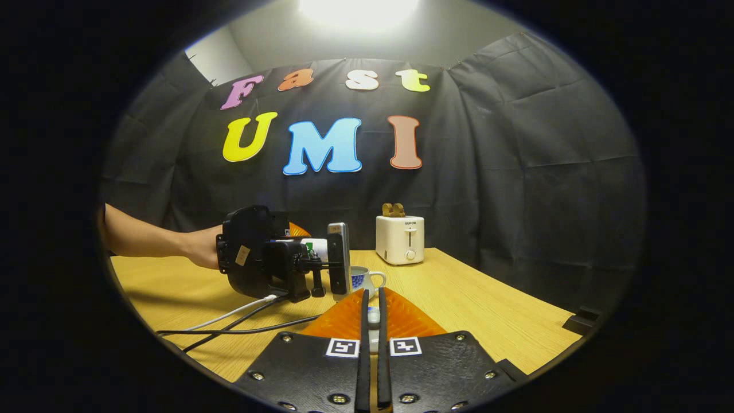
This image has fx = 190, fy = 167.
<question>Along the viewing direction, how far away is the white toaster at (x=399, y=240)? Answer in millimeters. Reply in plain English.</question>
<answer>It's 507 millimetres away.</answer>
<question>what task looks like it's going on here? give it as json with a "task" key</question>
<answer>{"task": "using hand-held grippers to handle items on a table near a cup"}</answer>
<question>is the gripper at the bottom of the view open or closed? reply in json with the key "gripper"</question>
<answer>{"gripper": "closed"}</answer>
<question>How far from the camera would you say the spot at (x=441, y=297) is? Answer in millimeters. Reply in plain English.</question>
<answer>Roughly 285 millimetres from the viewpoint.</answer>
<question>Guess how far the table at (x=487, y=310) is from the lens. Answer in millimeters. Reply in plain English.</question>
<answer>205 millimetres or so.</answer>
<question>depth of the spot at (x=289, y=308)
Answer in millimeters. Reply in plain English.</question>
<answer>Around 238 millimetres.</answer>
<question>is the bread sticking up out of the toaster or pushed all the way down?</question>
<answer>sticking up</answer>
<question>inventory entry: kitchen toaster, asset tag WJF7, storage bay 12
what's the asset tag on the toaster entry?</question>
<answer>the asset tag is WJF7.</answer>
